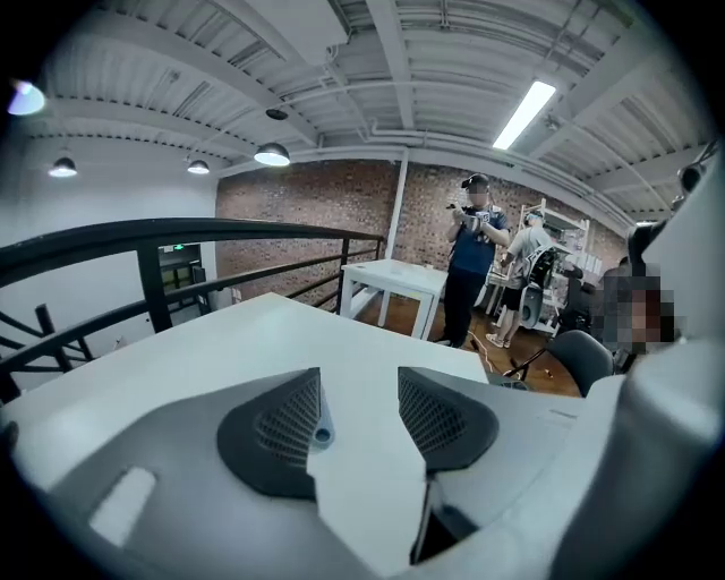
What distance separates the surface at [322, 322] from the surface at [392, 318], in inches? about 73 inches
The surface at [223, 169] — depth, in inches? about 155 inches
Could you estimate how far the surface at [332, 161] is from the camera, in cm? about 312 centimetres
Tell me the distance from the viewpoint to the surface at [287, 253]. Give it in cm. about 391 centimetres
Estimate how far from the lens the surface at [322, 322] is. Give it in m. about 0.41 metres
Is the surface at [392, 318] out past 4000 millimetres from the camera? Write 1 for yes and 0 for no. 0
